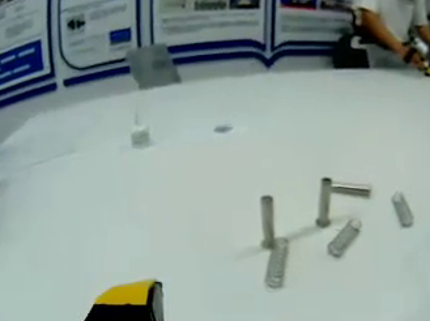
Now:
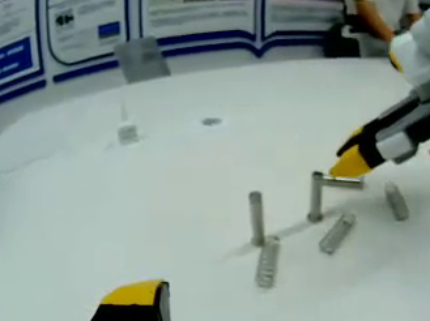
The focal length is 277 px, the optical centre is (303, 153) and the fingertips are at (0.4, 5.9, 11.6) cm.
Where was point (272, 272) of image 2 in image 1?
[281, 273]
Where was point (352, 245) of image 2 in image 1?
[359, 249]
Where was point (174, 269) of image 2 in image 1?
[180, 270]
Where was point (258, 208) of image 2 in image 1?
[269, 211]
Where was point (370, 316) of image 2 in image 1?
[376, 316]
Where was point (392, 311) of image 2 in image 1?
[398, 312]
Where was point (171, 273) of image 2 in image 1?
[175, 274]
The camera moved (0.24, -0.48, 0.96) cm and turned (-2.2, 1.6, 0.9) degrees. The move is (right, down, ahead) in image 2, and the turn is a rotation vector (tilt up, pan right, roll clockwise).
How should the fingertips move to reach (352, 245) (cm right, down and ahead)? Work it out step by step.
In image 1: (359, 249)
Lens distortion: small
Corrected for the turn = (359, 249) rotated by (2.2, -1.6, -0.9) degrees = (352, 236)
Shift in y = 236 - 245 = -9 px, too small to triangulate
Depth ≈ 26.3 cm
Right of the camera ≈ 4.8 cm
Down from the camera ≈ 9.3 cm
Offset = (right, down, depth) - fingertips = (4.8, 9.3, 26.3) - (0.4, 5.9, 11.6) = (4.4, 3.4, 14.7) cm
Would closing now pinch that exact spot? no
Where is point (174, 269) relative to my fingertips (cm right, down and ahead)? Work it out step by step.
In image 1: (180, 270)
Lens distortion: too large to triangulate
Depth ≈ 22.1 cm
Right of the camera ≈ -12.0 cm
Down from the camera ≈ 10.8 cm
Offset = (right, down, depth) - fingertips = (-12.0, 10.8, 22.1) - (0.4, 5.9, 11.6) = (-12.4, 4.9, 10.5) cm
Would closing now pinch that exact spot? no
